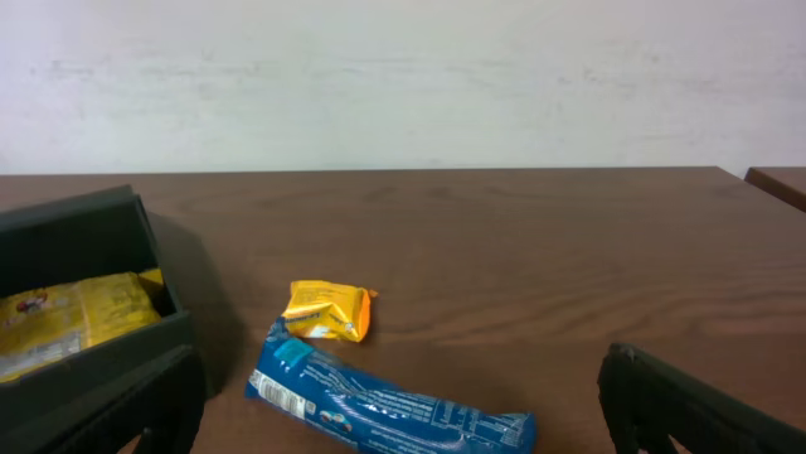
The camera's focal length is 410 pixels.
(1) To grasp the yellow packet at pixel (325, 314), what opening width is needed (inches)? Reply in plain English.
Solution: roughly 1.6in
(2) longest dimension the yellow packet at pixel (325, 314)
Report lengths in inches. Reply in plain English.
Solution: Somewhere around 2.5in.
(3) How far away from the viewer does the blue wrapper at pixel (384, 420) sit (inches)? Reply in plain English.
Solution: Depth: 8.9in.
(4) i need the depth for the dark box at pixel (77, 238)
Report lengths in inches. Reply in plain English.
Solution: 13.3in, roughly.
